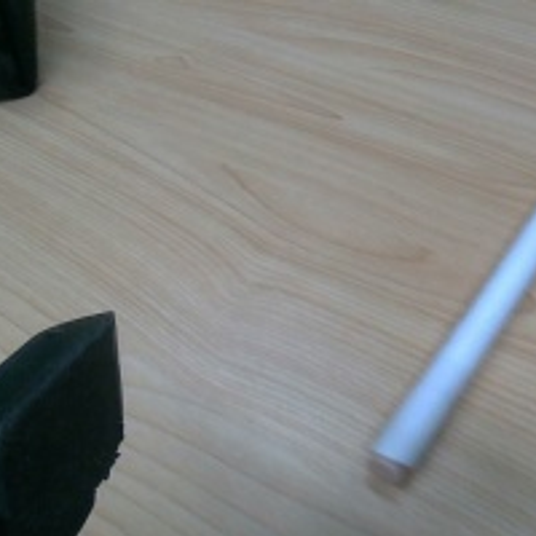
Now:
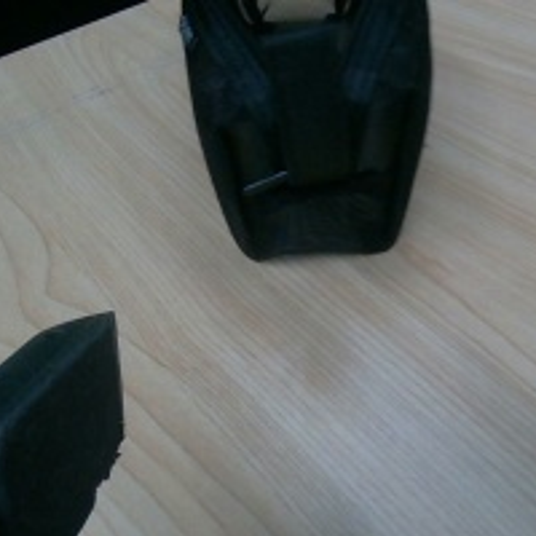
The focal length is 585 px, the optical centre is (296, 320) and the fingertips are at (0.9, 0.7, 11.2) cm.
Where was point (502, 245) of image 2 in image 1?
[114, 81]
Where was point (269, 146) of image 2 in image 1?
out of view
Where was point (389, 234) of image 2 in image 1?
[28, 84]
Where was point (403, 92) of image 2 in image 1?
out of view
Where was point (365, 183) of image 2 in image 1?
out of view
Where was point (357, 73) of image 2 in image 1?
out of view
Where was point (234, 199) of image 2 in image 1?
out of view
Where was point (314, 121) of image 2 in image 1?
out of view
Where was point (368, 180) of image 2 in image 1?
out of view
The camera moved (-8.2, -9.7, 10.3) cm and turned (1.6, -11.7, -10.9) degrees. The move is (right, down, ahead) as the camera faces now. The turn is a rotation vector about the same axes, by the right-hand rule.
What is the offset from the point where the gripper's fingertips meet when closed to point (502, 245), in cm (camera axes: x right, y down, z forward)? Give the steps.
Match in image 1: (114, 81)
Lens distortion: small
With the camera's turn undone = (114, 81) rotated by (-1.6, 11.7, 10.9) degrees = (284, 90)
Shift in x = 284 - 502 = -218 px
Pixels from centre = 284 - 296 = -12 px
Depth = (focal length * move right - pixels from centre * move ahead) / shift = (585 * (-8.2) - (-12) * 10.3) / (-218) = (-4797 - (-123.6)) / (-218) = -4673.4 / (-218) = 21.4 cm
Right of the camera = (x - centre x) * depth / focal length = (502 - 296) * 21.4 / 585 = 7.5 cm
Down from the camera = (y - centre y) * depth / focal length = (245 - 320) * 21.4 / 585 = -2.7 cm
Offset = (right, down, depth) - fingertips = (7.5, -2.7, 21.4) - (0.9, 0.7, 11.2) = (6.6, -3.4, 10.2) cm
Would the fingertips close on that exact spot? no
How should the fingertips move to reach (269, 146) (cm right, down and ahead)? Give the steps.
Match in image 1: out of view, so can't triangulate
Depth by eye ~ 17.0 cm
Right of the camera = (x - centre x) * depth / focal length = (269 - 296) * 17.0 / 585 = -0.8 cm
Down from the camera = (y - centre y) * depth / focal length = (146 - 320) * 17.0 / 585 = -5.1 cm
Offset = (right, down, depth) - fingertips = (-0.8, -5.1, 17.0) - (0.9, 0.7, 11.2) = (-1.7, -5.8, 5.8) cm
Would the fingertips close on that exact spot? no
